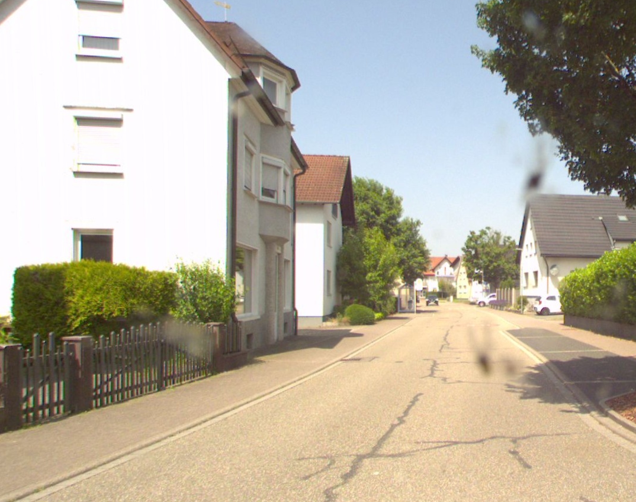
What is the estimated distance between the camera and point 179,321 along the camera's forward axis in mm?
13188

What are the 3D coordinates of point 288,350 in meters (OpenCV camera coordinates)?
(-0.65, 2.78, 17.04)

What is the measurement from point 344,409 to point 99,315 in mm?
6200

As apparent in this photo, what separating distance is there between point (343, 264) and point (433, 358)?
2213cm

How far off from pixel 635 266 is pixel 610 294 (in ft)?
9.28

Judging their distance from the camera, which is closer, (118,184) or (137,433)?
(137,433)

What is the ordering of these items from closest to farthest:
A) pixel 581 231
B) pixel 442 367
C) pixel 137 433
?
pixel 137 433 < pixel 442 367 < pixel 581 231

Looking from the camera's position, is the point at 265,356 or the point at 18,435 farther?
the point at 265,356

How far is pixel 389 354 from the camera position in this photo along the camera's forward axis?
52.4 ft

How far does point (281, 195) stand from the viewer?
1862 centimetres

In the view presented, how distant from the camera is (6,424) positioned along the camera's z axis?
25.4 feet

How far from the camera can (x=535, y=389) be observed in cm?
864

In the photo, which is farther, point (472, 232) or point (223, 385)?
point (472, 232)

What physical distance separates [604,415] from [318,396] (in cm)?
457

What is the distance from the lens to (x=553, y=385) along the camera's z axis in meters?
8.97

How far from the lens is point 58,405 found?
8512 millimetres

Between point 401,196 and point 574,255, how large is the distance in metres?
18.3

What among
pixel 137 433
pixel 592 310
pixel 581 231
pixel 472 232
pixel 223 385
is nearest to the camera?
pixel 137 433

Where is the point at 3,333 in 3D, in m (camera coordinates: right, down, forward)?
(-3.41, 0.99, 8.08)

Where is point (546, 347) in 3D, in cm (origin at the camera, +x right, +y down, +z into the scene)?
(646, 273, 1532)

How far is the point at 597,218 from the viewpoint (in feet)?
140

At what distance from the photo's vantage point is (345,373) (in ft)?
40.3

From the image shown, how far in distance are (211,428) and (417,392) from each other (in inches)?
123
